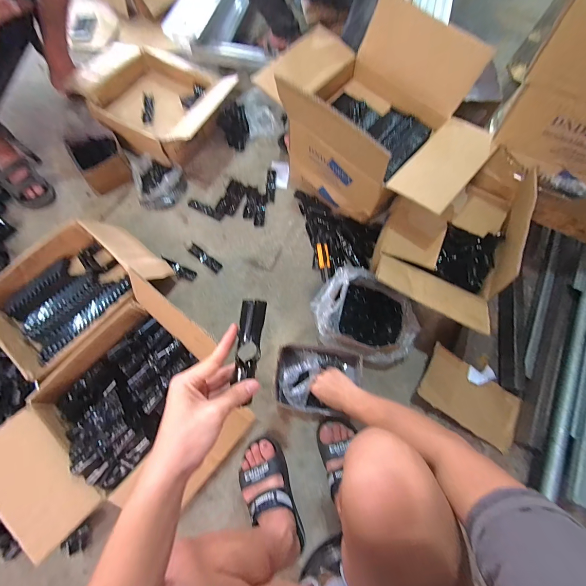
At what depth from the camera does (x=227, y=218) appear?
93.8 centimetres

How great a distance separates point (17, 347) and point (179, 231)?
499mm

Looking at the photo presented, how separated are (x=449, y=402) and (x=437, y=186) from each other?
517 millimetres

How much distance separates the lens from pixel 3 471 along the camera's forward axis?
22.68 inches

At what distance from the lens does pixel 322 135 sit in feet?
2.203

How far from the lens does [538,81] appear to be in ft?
1.798

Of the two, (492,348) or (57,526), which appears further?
(492,348)

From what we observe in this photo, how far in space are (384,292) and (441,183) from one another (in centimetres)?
29.3

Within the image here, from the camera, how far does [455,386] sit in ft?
2.392

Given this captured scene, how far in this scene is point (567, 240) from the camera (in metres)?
0.824

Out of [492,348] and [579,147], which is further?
[492,348]

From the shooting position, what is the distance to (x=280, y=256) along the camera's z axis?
90.1cm

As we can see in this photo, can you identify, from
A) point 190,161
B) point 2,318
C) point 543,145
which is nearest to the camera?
point 543,145

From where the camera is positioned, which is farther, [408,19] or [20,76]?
[20,76]

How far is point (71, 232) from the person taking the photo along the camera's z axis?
0.826 m

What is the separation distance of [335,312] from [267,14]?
1112mm

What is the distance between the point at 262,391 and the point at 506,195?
32.79 inches

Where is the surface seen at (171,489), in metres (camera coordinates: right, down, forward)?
(-0.116, 0.188, 0.280)

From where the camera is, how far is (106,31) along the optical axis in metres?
1.227

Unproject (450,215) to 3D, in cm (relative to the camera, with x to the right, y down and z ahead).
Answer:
(41.7, -20.5, 77.3)

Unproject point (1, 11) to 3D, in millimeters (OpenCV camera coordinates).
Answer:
(-643, -623, 645)

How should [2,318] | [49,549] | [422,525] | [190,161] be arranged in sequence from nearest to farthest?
[422,525]
[49,549]
[2,318]
[190,161]

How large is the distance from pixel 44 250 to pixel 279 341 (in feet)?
2.281
